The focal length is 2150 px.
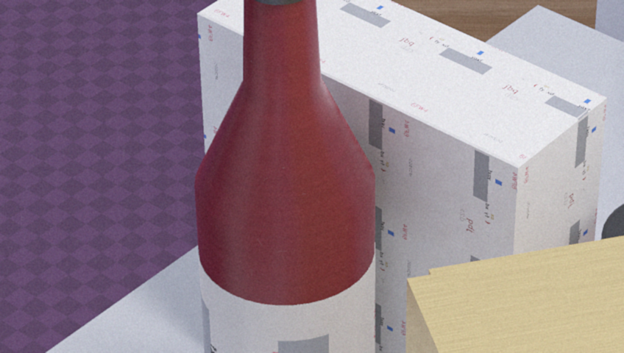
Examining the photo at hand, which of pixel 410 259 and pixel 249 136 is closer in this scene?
pixel 249 136

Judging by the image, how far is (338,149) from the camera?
87.4 cm

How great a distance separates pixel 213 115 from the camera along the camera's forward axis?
99.1 centimetres

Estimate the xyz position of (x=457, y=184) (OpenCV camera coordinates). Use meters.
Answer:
(0.061, 0.003, 0.900)

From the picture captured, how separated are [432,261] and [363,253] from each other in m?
0.046

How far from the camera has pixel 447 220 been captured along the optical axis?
3.004 ft

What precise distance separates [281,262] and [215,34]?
0.430ft

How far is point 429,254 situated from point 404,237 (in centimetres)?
1.4

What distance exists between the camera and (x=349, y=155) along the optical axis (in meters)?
0.881

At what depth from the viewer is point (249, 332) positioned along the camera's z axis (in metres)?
0.908

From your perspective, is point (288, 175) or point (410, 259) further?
point (410, 259)

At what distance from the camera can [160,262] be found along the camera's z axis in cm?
259.4

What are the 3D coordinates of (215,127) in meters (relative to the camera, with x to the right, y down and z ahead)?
(-0.045, -0.023, 0.995)

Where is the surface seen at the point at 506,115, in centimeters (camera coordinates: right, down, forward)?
(8.1, -2.5, 89.7)

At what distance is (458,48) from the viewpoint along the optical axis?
93.6cm

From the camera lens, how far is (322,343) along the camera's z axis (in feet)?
2.990

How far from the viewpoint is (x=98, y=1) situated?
3.051m

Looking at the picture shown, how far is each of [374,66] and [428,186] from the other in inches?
2.28

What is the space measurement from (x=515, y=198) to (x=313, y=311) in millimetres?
97

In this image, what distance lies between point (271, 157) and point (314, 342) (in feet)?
0.301

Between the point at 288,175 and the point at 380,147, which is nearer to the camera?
the point at 288,175
